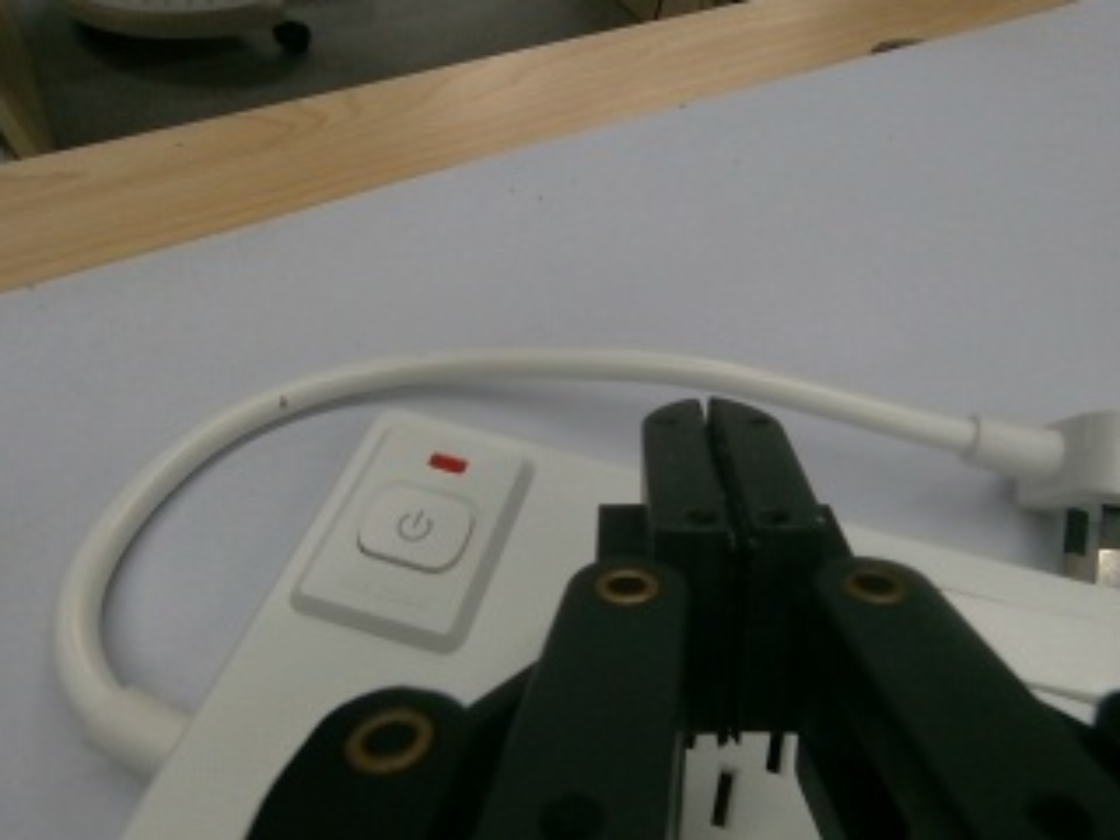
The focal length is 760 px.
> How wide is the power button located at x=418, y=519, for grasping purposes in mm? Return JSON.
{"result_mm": 18}
